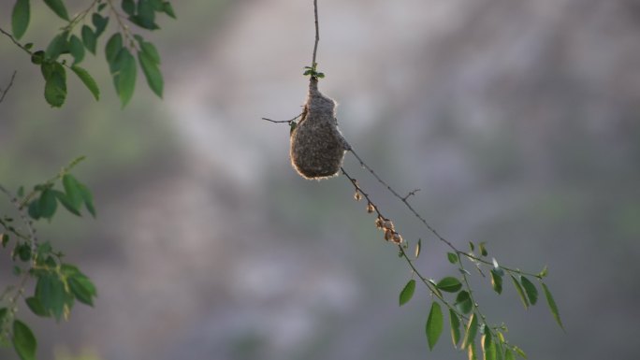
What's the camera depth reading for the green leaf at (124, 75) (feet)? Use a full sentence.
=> The z-distance from the camera to the green leaf at (124, 75) is 5.3 ft.
